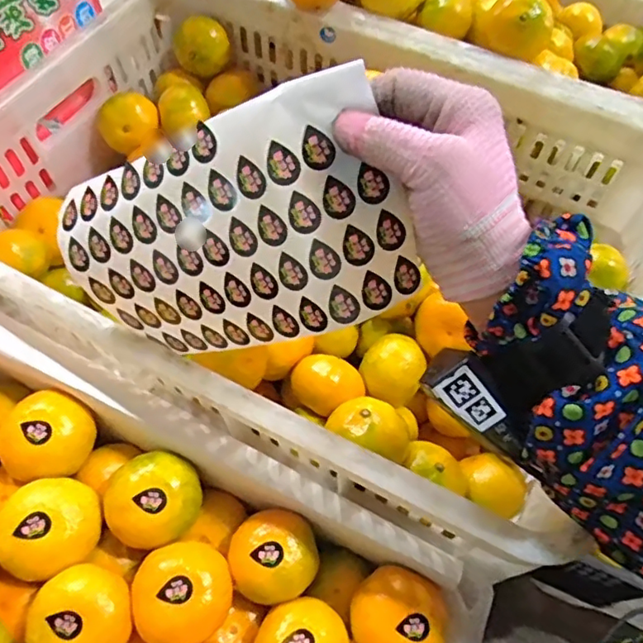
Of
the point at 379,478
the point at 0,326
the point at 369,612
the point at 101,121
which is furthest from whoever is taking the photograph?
the point at 101,121

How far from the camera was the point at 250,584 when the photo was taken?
15.69 inches

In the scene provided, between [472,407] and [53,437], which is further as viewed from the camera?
[53,437]

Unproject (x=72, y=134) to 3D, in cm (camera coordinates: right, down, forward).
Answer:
(-27.5, -20.6, 62.4)

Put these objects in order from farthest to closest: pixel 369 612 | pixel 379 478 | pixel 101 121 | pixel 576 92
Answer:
1. pixel 101 121
2. pixel 576 92
3. pixel 369 612
4. pixel 379 478

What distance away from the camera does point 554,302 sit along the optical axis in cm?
25.7

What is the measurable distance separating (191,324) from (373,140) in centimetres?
17.0

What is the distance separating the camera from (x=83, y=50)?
1.846ft

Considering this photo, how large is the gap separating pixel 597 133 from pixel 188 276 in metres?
0.408

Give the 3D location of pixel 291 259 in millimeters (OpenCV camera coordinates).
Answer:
(-17, -35, 314)

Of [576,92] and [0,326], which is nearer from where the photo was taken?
[0,326]

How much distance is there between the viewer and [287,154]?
0.295 meters

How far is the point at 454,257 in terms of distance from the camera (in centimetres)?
27.5

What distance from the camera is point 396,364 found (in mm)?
486

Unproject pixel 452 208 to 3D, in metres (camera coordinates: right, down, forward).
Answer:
(0.061, -0.052, 0.262)

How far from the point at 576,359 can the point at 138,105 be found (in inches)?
20.62

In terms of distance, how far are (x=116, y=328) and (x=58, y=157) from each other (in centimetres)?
32.1

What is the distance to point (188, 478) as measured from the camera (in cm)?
42.1

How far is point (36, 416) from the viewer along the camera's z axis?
42.4 centimetres

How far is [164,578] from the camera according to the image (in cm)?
38.6

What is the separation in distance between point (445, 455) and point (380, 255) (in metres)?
0.213

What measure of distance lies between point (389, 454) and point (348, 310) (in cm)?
15.7
